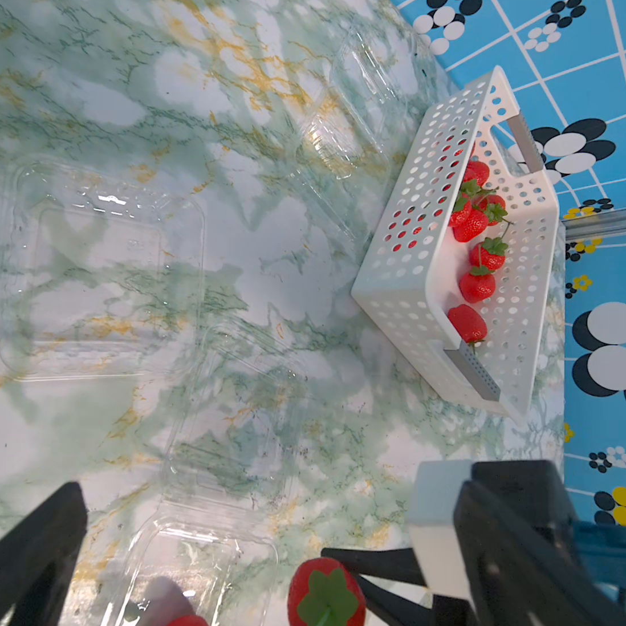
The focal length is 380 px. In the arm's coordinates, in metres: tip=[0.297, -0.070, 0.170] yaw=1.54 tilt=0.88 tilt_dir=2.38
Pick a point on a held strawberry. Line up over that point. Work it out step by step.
Held strawberry: at (325, 609)
Where the gripper would land: (88, 416)
Error right in the picture ≈ 0.086 m
Error up in the picture ≈ -0.080 m
Picture right, in the arm's axes = (cos(yaw), sin(yaw)) = (cos(1.54), sin(1.54)) = (0.031, 1.000)
Picture up, in the arm's axes = (-sin(yaw), cos(yaw)) = (-1.000, 0.031)
Move = error right × picture right + error up × picture up = 0.086 × (0.031, 1.000) + (-0.080) × (-1.000, 0.031) = (0.083, 0.084) m
New position = tip + move = (0.297, -0.070) + (0.083, 0.084) = (0.380, 0.014) m
Distance to move = √(0.083² + 0.084²) = 0.118 m
Already lined up (within 0.02 m)? 0.118 ≥ 0.02, so no
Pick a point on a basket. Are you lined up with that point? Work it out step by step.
Basket: at (402, 273)
Where the gripper would land: (88, 416)
Error right in the picture ≈ 0.220 m
Error up in the picture ≈ 0.091 m
Picture right, in the arm's axes = (cos(yaw), sin(yaw)) = (cos(1.54), sin(1.54)) = (0.031, 1.000)
Picture up, in the arm's axes = (-sin(yaw), cos(yaw)) = (-1.000, 0.031)
Move = error right × picture right + error up × picture up = 0.220 × (0.031, 1.000) + 0.091 × (-1.000, 0.031) = (-0.084, 0.223) m
New position = tip + move = (0.297, -0.070) + (-0.084, 0.223) = (0.213, 0.153) m
Distance to move = √((-0.084)² + 0.223²) = 0.238 m
Lined up (within 0.02 m)? 0.238 ≥ 0.02, so no
